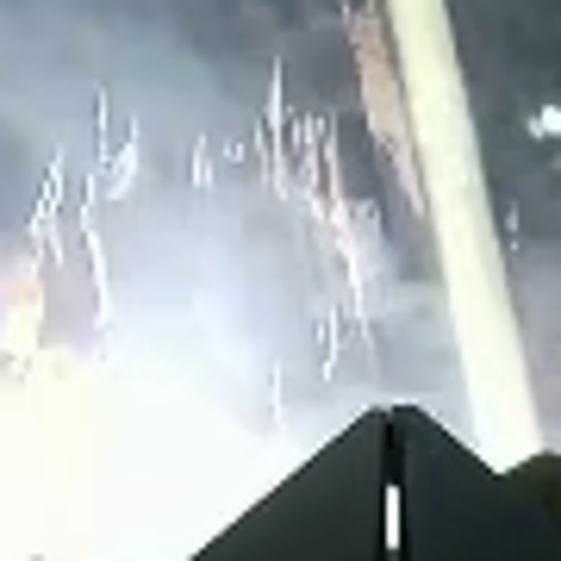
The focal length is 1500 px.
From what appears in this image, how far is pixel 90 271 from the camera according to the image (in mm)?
538

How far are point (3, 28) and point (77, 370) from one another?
0.13 m

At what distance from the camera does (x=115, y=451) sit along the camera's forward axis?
0.52 meters

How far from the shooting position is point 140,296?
545 mm

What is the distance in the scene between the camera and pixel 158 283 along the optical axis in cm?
55.1

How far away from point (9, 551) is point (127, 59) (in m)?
0.20

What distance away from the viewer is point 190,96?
1.941 feet

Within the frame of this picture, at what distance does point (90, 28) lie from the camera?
578 mm

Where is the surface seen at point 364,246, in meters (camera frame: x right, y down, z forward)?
(0.034, -0.014, 0.612)

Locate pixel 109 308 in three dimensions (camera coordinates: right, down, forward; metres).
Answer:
(-0.061, 0.010, 0.536)

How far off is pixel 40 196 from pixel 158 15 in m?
0.10

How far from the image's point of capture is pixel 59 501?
19.63 inches

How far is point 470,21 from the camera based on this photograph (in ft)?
2.30

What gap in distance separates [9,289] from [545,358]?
24.4 cm

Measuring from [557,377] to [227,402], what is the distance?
167mm

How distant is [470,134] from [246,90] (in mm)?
118

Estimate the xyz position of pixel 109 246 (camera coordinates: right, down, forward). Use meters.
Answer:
(-0.062, -0.013, 0.546)

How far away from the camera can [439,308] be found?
0.62 meters
